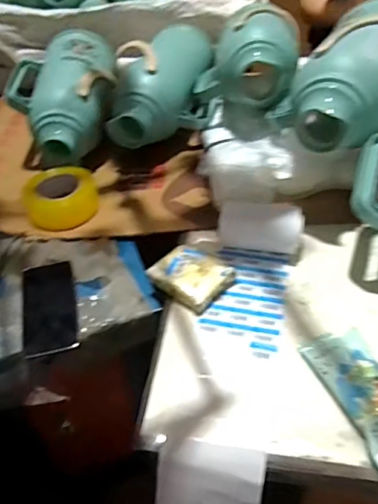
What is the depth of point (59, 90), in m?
0.884
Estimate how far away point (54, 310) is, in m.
0.671
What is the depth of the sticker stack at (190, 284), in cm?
67.1
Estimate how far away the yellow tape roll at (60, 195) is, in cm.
82.0
